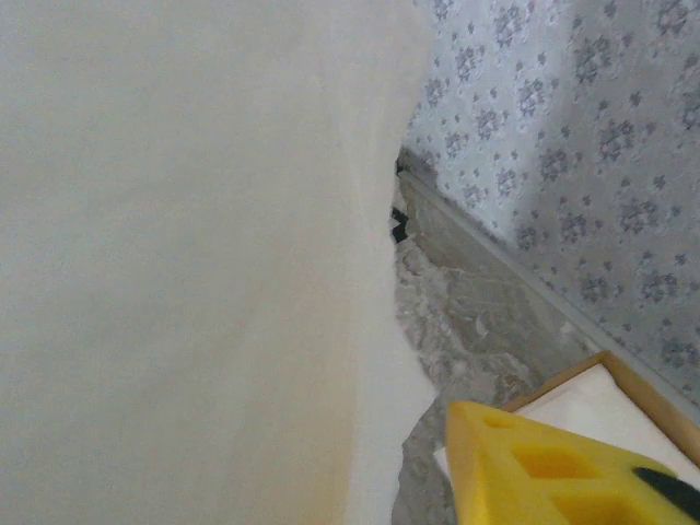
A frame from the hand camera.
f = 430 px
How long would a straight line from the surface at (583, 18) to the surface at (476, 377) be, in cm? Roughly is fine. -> 41
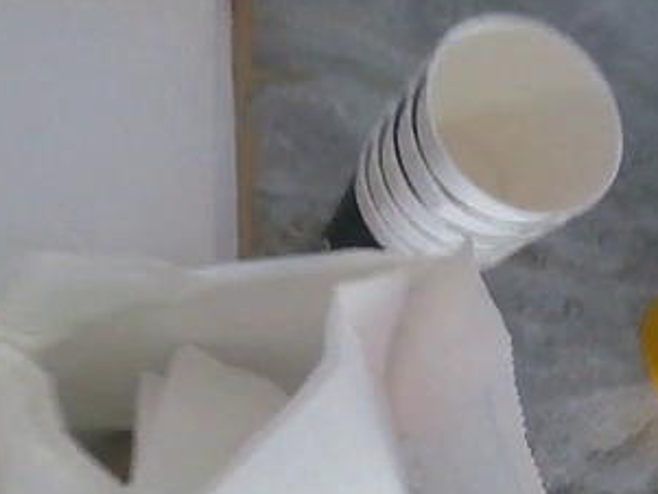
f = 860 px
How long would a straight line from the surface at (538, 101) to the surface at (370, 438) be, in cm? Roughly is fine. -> 24
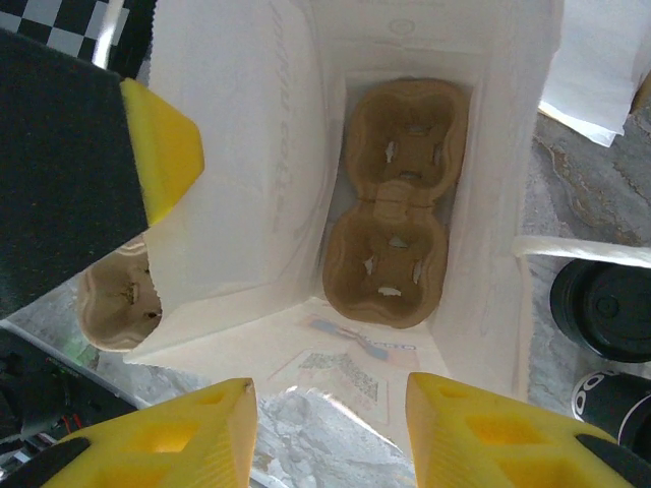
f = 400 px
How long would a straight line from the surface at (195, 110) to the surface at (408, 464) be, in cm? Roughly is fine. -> 38
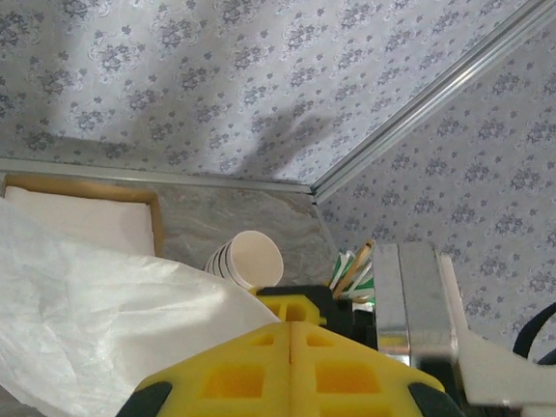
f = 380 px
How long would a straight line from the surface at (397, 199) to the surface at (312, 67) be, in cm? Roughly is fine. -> 39
